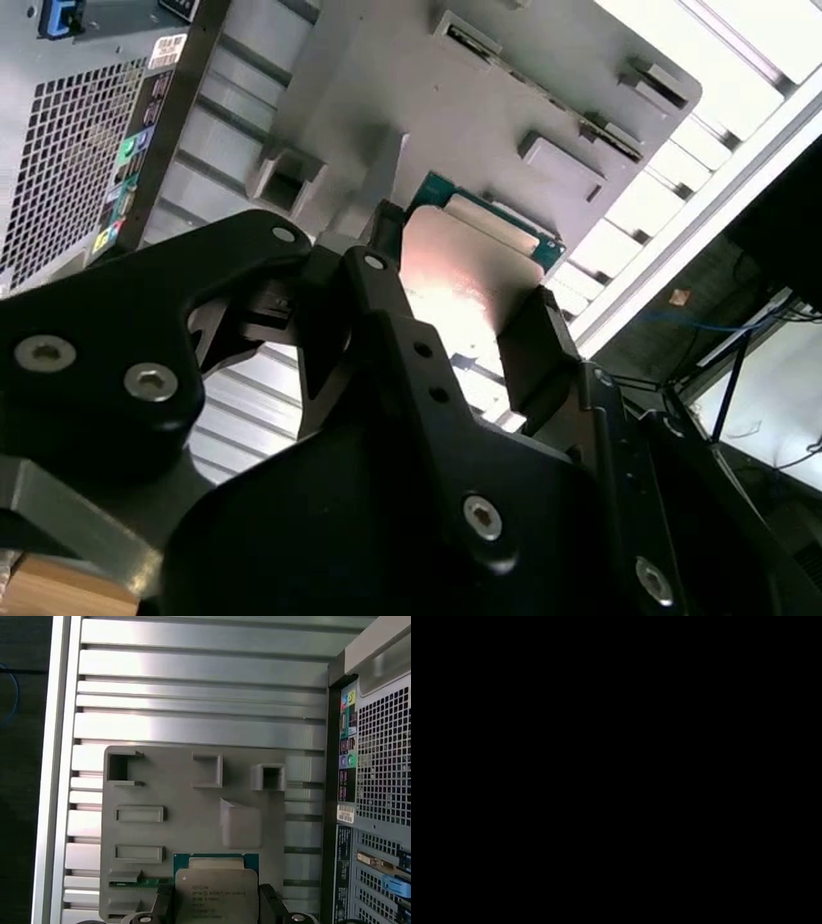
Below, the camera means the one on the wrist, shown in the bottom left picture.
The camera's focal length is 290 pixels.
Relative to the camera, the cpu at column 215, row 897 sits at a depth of fourteen centimetres.
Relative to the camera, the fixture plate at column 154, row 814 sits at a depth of thirty-four centimetres.
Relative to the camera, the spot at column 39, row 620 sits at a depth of one hundred twenty-one centimetres.
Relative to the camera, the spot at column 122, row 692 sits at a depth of thirty-six centimetres.
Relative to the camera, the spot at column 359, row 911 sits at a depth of thirty-one centimetres.
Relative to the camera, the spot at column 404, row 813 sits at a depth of twenty-three centimetres.
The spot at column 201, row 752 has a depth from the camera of thirty-one centimetres.
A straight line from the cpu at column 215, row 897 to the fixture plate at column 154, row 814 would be twenty centimetres long.
